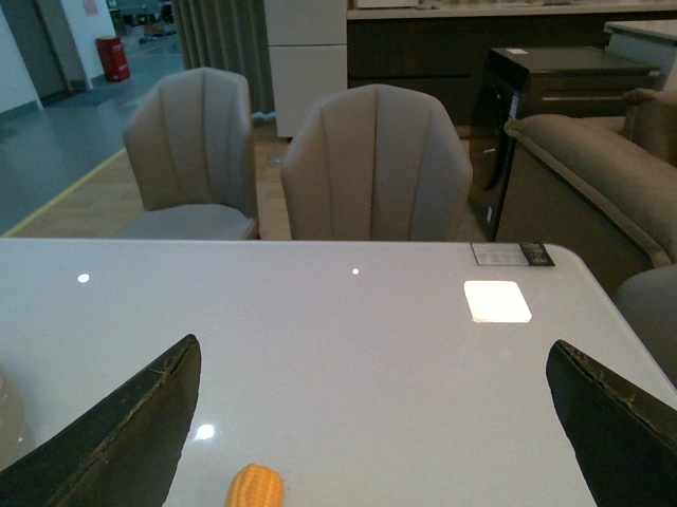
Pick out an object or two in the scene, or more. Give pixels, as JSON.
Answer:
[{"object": "sofa", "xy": [592, 180]}]

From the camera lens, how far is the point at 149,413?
7.6 cm

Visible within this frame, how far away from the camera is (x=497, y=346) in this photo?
59.4 centimetres

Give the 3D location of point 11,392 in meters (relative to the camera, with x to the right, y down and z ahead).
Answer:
(-0.365, 0.149, 0.465)

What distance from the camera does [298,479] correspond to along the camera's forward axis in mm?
427

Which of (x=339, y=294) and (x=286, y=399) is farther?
(x=339, y=294)

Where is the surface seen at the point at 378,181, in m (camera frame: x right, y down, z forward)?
(0.097, -0.192, 1.044)

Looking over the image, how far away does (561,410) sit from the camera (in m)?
0.096

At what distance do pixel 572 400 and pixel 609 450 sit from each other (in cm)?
1.2

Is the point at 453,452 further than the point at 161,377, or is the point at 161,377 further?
the point at 453,452

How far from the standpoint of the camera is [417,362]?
0.570m

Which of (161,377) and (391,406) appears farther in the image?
(391,406)

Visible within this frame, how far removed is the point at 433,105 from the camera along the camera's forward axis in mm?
986

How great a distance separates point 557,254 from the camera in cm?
79.5

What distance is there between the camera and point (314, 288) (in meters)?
0.715

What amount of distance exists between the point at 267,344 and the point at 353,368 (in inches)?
5.14

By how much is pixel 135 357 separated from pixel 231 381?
0.149 meters

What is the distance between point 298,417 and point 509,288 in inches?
16.50
